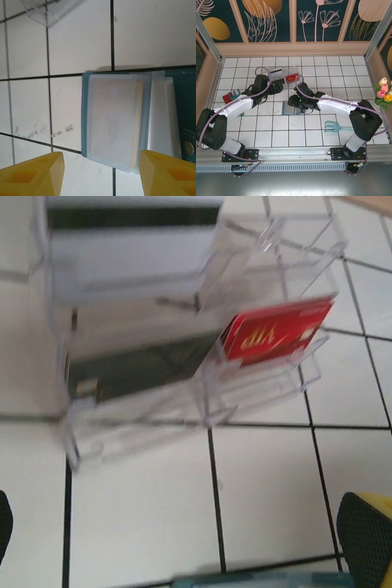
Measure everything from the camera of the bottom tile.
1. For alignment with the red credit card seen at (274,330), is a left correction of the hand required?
no
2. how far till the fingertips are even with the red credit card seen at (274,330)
0.147 metres
